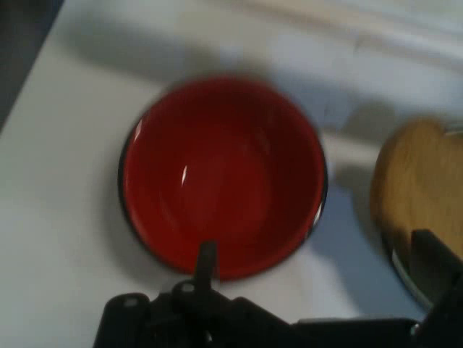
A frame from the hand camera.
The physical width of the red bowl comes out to 15.8cm.
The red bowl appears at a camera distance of 37.6cm.
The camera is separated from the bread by 30.8cm.
